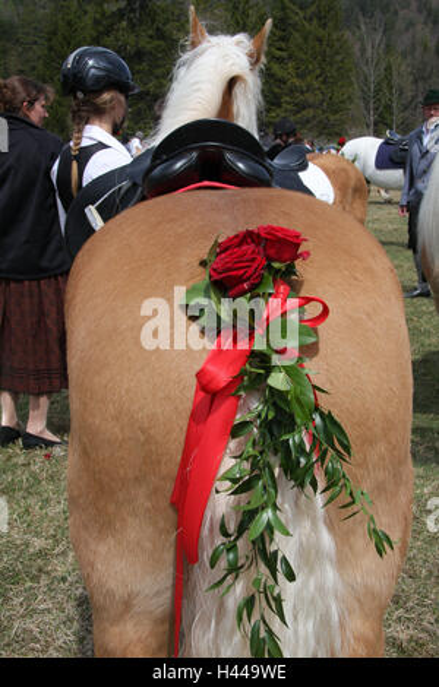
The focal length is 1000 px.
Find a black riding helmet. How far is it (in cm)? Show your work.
Pixel: (95, 72)
Endpoints: (62, 69), (130, 75)
Size in pixels = sqrt((130 - 62)^2 + (75 - 69)^2) = 68 px
Physical size: about 22.9 cm
Depth = focal length * physical size / size in pixels = 1000 * 22.9 / 68 = 336.8 cm
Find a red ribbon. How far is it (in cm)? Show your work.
Pixel: (215, 430)
Endpoints: (174, 652), (280, 281)
Size in pixels = sqrt((280 - 174)^2 + (652 - 281)^2) = 386 px
Physical size: about 75.0 cm
Depth = focal length * physical size / size in pixels = 1000 * 75.0 / 386 = 194.3 cm
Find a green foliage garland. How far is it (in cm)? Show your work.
Pixel: (271, 452)
Endpoints: (274, 265), (277, 657)
Size in pixels = sqrt((277 - 274)^2 + (657 - 265)^2) = 392 px
Physical size: about 76.2 cm
Depth = focal length * physical size / size in pixels = 1000 * 76.2 / 392 = 194.4 cm
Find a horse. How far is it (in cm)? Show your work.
Pixel: (158, 414)
Endpoints: (193, 15), (237, 655)
Size in pixels = sqrt((237 - 193)^2 + (655 - 15)^2) = 642 px
Physical size: about 131.7 cm
Depth = focal length * physical size / size in pixels = 1000 * 131.7 / 642 = 205.1 cm
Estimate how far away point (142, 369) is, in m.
2.00
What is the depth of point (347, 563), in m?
2.03
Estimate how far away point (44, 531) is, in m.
3.89
